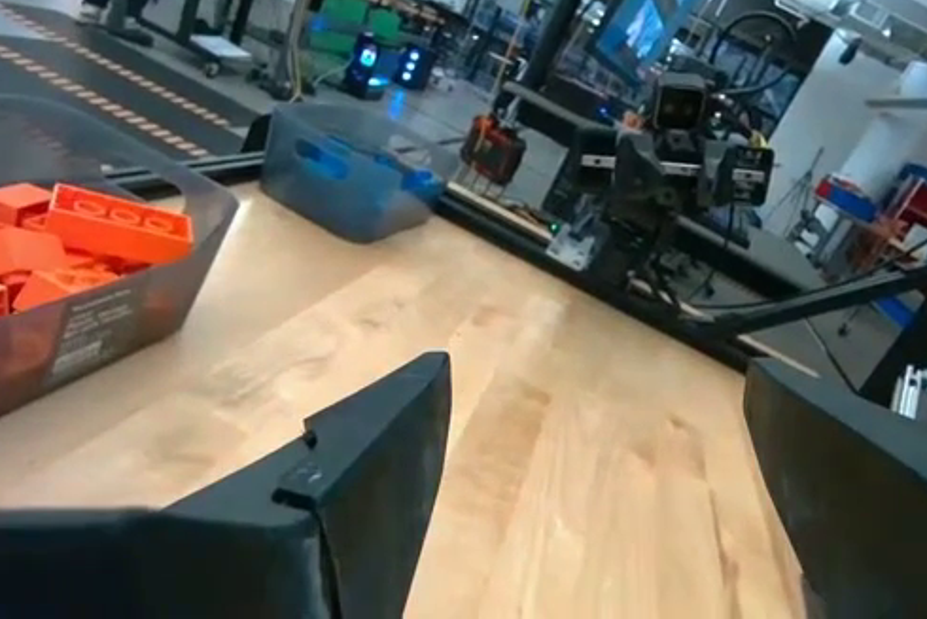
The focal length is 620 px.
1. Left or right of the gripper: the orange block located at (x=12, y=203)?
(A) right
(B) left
(B) left
